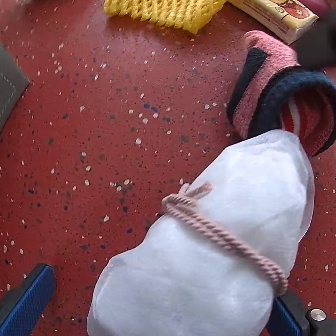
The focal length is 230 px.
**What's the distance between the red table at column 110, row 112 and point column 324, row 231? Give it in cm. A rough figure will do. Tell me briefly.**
Roughly 15 cm.

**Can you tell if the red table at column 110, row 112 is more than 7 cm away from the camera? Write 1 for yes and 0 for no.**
1

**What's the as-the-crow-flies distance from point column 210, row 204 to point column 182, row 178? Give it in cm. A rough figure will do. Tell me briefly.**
~5 cm

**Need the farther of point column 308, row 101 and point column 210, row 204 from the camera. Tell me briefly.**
Point column 308, row 101.

